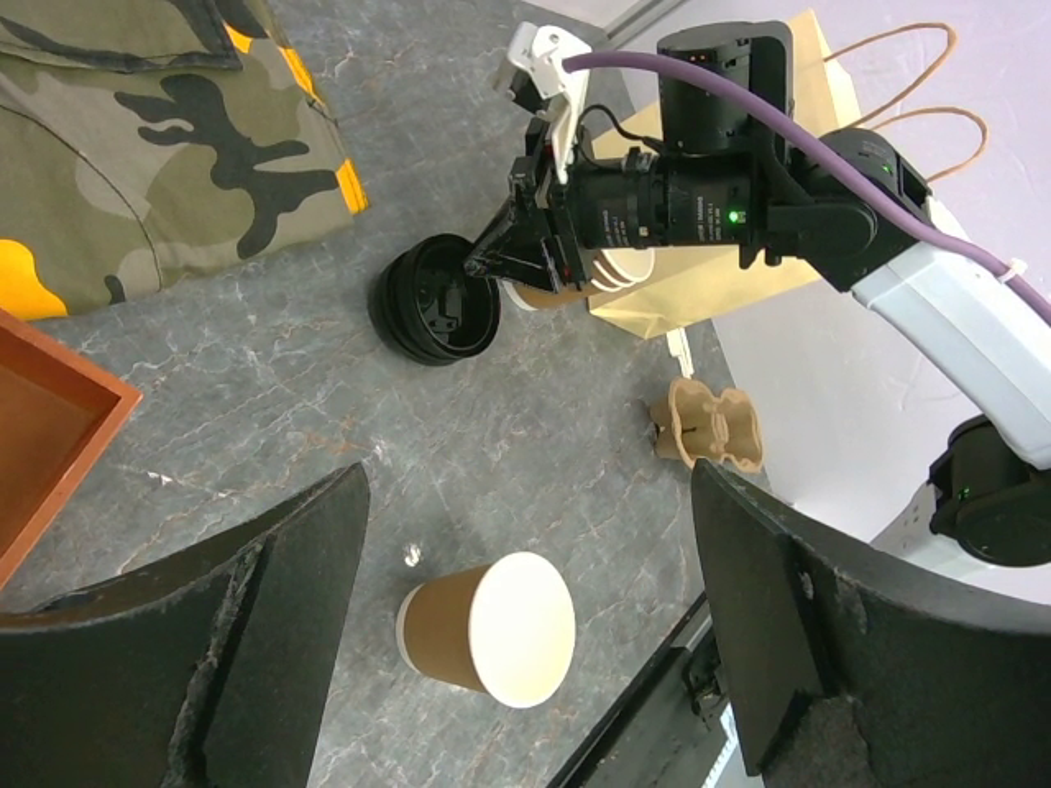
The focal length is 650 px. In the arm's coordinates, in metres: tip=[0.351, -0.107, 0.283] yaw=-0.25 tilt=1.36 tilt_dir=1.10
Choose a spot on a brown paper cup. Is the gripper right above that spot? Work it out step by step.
Brown paper cup: pixel (490, 631)
Where the gripper would land: (160, 578)
Offset right in the picture ≈ 0.153 m
Offset up in the picture ≈ -0.024 m
Picture right, in the arm's axes = (cos(yaw), sin(yaw)) = (cos(-0.25), sin(-0.25)) = (0.969, -0.247)
Picture up, in the arm's axes = (-sin(yaw), cos(yaw)) = (0.247, 0.969)
Move = offset right * picture right + offset up * picture up = 0.153 * (0.969, -0.247) + (-0.024) * (0.247, 0.969) = (0.142, -0.061) m
Target = tip + move = (0.351, -0.107) + (0.142, -0.061) = (0.493, -0.168) m
Distance to move = sqrt(0.142^2 + (-0.061)^2) = 0.155 m
Lined up (within 0.02 m)? 0.155 >= 0.02, so no
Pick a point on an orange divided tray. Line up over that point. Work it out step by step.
Orange divided tray: pixel (63, 406)
Where the gripper would land: (160, 578)
Offset right in the picture ≈ -0.062 m
Offset up in the picture ≈ 0.077 m
Picture right, in the arm's axes = (cos(yaw), sin(yaw)) = (cos(-0.25), sin(-0.25)) = (0.969, -0.247)
Picture up, in the arm's axes = (-sin(yaw), cos(yaw)) = (0.247, 0.969)
Move = offset right * picture right + offset up * picture up = -0.062 * (0.969, -0.247) + 0.077 * (0.247, 0.969) = (-0.041, 0.090) m
Target = tip + move = (0.351, -0.107) + (-0.041, 0.090) = (0.310, -0.017) m
Distance to move = sqrt((-0.041)^2 + 0.090^2) = 0.099 m
Lined up before the move (within 0.02 m)? 0.099 >= 0.02, so no
